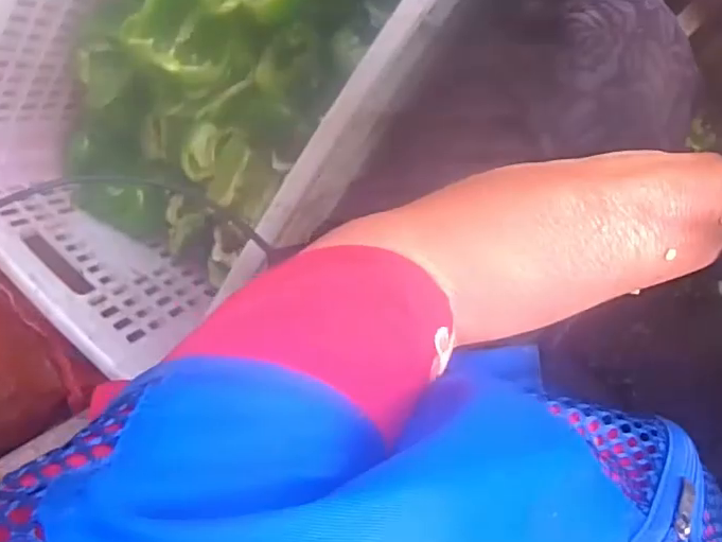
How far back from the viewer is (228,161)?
610 mm

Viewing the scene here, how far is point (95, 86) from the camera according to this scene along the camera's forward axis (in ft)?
1.993

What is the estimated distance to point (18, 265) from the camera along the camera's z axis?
20.24 inches

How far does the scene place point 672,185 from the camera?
0.231m

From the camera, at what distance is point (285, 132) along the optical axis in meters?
0.580

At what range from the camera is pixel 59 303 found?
1.702 ft

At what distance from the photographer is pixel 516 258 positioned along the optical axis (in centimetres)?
23.7

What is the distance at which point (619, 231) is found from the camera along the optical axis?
23.3 cm

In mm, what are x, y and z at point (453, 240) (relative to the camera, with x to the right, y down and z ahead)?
(33, -11, 234)

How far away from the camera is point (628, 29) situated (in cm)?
23.7
